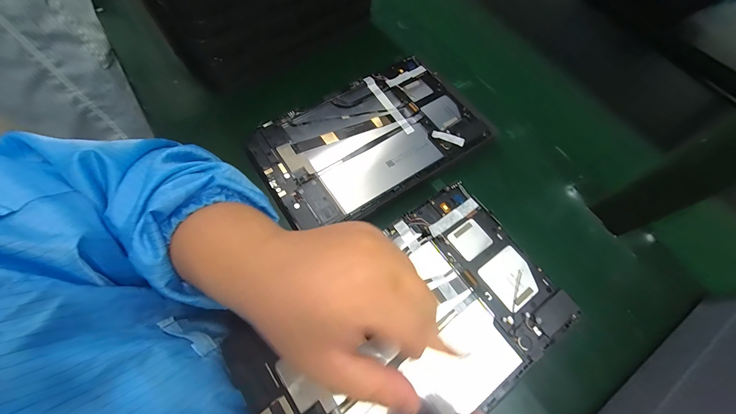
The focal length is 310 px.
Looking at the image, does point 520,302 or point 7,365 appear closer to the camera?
point 7,365

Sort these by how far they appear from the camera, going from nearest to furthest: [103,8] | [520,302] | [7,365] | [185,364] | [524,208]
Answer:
1. [7,365]
2. [185,364]
3. [520,302]
4. [524,208]
5. [103,8]

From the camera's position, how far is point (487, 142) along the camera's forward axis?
0.354 m

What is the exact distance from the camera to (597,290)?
31.8 cm

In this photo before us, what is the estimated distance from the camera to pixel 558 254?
0.337 m

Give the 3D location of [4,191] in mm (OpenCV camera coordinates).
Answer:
(-190, -8, 163)

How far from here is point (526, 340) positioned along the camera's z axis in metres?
0.235

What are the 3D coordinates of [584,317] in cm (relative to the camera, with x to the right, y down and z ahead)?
(21.6, 11.0, 31.0)

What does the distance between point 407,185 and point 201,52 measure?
25.5 cm

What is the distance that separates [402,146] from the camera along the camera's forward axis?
1.123 feet

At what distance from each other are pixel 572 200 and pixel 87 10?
2.307ft

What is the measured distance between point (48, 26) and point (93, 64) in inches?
2.31

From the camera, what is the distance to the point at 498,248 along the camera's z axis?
0.874 feet

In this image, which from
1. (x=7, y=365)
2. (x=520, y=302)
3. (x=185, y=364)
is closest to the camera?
(x=7, y=365)

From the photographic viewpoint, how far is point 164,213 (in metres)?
0.190

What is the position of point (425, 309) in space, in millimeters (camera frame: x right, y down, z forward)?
(27, 49, 150)

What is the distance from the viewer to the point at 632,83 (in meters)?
0.733

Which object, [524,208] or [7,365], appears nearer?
[7,365]

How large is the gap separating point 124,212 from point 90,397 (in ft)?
0.332

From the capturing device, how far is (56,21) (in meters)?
0.424

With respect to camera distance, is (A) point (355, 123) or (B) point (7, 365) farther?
(A) point (355, 123)

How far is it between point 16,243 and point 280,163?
200 mm

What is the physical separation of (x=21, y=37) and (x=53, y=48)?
0.031 meters
